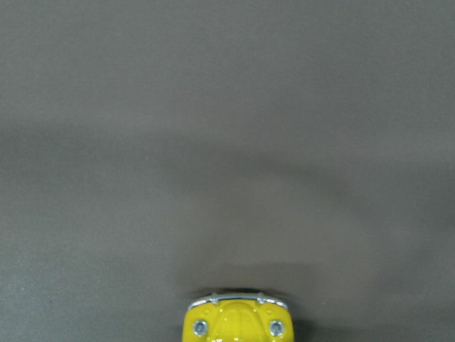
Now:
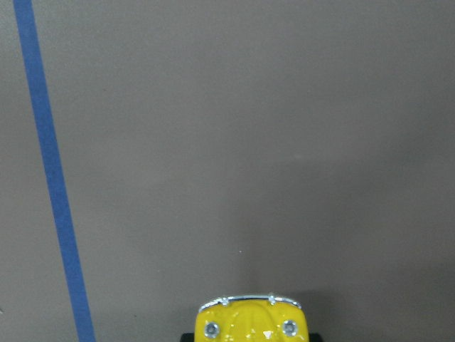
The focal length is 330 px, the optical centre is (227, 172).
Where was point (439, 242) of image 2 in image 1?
out of view
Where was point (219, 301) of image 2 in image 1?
moved
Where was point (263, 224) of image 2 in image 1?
out of view
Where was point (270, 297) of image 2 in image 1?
moved
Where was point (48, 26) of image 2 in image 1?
out of view
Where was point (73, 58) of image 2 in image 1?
out of view
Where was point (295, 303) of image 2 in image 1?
moved
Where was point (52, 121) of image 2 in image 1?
out of view
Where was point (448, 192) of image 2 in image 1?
out of view
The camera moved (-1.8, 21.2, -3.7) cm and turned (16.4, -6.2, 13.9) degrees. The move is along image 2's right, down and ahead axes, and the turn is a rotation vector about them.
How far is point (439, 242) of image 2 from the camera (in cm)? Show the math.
Same point in image 1: out of view, so can't triangulate
Estimated depth ≈ 18.9 cm
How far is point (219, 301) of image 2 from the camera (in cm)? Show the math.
Same point in image 1: it moved, so can't triangulate
Estimated depth ≈ 13.8 cm
